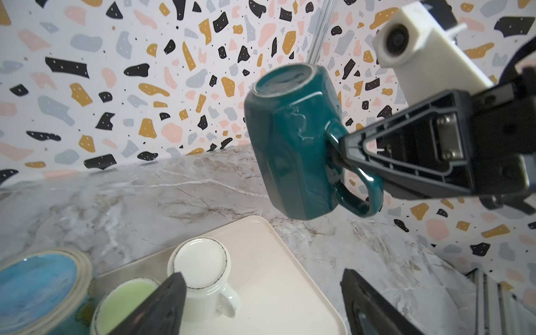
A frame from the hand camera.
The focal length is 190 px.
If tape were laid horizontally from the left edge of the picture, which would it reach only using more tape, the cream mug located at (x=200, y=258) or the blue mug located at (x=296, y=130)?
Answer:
the blue mug
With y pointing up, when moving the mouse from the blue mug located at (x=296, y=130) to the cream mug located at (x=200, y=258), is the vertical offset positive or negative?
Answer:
negative
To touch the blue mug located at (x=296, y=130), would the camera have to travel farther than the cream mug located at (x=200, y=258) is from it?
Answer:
no
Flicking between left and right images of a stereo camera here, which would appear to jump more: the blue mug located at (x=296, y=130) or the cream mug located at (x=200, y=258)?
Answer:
the blue mug
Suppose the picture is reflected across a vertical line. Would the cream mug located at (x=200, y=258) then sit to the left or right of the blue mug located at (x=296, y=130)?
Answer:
right
